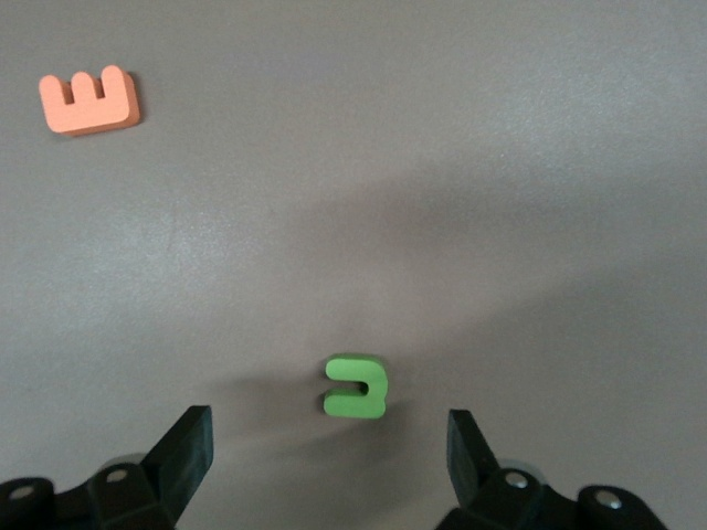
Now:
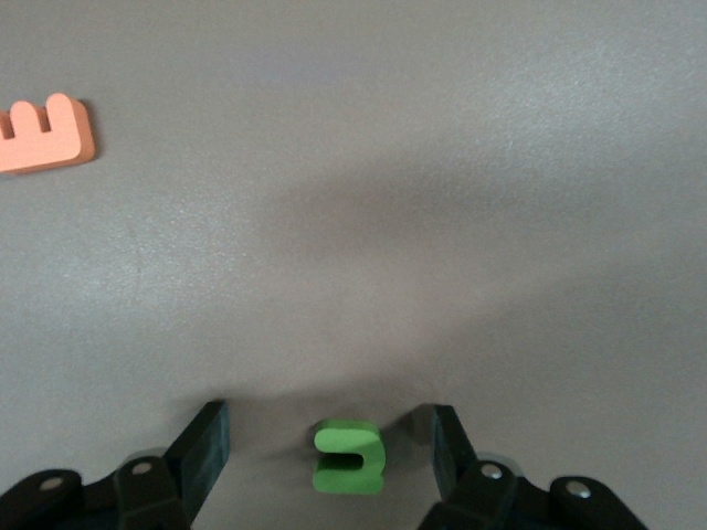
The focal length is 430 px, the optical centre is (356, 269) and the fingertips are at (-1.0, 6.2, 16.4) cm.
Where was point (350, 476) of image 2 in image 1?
[356, 401]
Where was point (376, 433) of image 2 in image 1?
[380, 365]
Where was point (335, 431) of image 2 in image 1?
[344, 361]
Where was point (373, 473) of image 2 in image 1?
[377, 398]
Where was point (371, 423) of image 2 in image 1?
[376, 358]
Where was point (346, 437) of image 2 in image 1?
[353, 367]
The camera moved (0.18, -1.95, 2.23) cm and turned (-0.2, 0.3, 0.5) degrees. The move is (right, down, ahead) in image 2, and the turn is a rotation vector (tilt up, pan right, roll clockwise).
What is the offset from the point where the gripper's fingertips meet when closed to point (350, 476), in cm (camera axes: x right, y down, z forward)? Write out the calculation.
In image 1: (356, 401)
Lens distortion: small
Corrected for the turn = (356, 401) rotated by (0.2, -0.3, -0.5) degrees = (355, 399)
Shift in y = 399 - 476 = -77 px
Pixels from centre = 399 - 269 = 130 px
Depth = (focal length · move down - pixels from centre · move ahead) / shift = (430 · (-1.95) - 130 · 2.23) / (-77) = (-838.5 - 289.9) / (-77) = -1128.4 / (-77) = 14.7 cm
Right of the camera = (x - centre x) · depth / focal length = (350 - 356) · 14.7 / 430 = -0.2 cm
Down from the camera = (y - centre y) · depth / focal length = (476 - 269) · 14.7 / 430 = 7.1 cm
From the fingertips = (right, down, depth) - fingertips = (-0.2, 7.1, 14.7) - (-1.0, 6.2, 16.4) = (0.8, 0.9, -1.7) cm
If I closed now, would that point be between the fingertips? yes
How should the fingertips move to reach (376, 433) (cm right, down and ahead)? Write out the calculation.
In image 1: (380, 365)
Lens distortion: small
Corrected for the turn = (380, 365) rotated by (0.2, -0.3, -0.5) degrees = (379, 363)
Shift in y = 363 - 433 = -70 px
Pixels from centre = 363 - 269 = 94 px
Depth = (focal length · move down - pixels from centre · move ahead) / shift = (430 · (-1.95) - 94 · 2.23) / (-70) = (-838.5 - 209.62) / (-70) = -1048.12 / (-70) = 15.0 cm
Right of the camera = (x - centre x) · depth / focal length = (376 - 356) · 15.0 / 430 = 0.7 cm
Down from the camera = (y - centre y) · depth / focal length = (433 - 269) · 15.0 / 430 = 5.7 cm
From the fingertips = (right, down, depth) - fingertips = (0.7, 5.7, 15.0) - (-1.0, 6.2, 16.4) = (1.7, -0.5, -1.4) cm
If I closed now, would that point be between the fingertips? yes
